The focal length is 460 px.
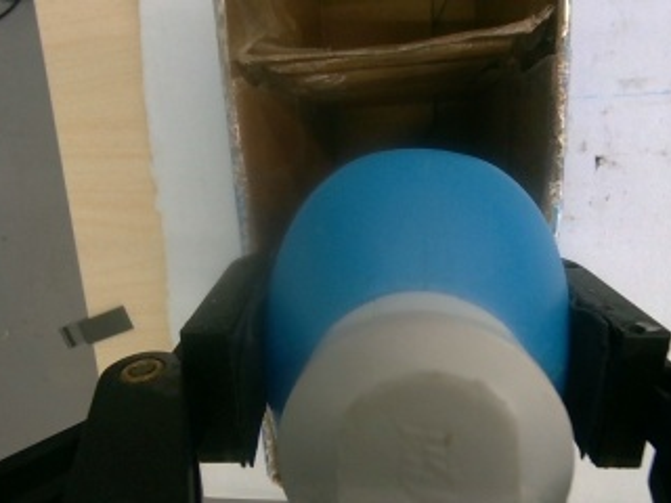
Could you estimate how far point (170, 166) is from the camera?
0.325m

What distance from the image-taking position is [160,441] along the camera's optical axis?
0.056 m

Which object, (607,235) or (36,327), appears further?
(36,327)

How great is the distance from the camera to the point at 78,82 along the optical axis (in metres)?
0.329

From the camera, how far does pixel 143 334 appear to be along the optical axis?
366mm

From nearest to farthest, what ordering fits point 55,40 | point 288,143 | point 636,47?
1. point 288,143
2. point 636,47
3. point 55,40

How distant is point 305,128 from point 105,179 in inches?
7.71

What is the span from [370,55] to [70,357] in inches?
44.61

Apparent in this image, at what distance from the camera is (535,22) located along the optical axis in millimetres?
128

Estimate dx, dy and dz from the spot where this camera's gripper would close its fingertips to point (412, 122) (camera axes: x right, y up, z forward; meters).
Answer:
(0.035, 0.090, 0.181)

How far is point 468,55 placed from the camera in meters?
0.155

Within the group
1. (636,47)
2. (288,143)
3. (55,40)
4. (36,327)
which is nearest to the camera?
(288,143)

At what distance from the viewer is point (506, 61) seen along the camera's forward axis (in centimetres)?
16.6

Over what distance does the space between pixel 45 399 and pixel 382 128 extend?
114.5 centimetres

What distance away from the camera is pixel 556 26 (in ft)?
0.412

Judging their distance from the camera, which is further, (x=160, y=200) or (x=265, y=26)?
(x=160, y=200)

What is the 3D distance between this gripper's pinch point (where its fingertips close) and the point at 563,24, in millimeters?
87

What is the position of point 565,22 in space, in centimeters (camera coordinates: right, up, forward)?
(6.5, 6.5, 12.5)

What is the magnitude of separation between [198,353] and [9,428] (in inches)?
53.36

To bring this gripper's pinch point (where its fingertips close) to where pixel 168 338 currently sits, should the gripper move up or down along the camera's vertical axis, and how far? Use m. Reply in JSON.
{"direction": "down", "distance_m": 0.062}

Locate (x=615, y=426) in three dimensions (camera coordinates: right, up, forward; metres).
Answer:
(0.046, -0.029, 0.073)

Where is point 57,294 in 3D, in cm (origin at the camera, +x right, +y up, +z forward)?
(-61.5, -9.6, 102.6)

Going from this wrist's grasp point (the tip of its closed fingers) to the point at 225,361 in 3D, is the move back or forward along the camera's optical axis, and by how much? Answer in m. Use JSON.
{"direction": "back", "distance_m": 0.039}

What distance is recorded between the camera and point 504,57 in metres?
0.158

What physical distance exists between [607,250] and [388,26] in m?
0.202

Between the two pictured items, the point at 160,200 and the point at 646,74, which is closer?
the point at 646,74

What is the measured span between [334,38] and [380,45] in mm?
29
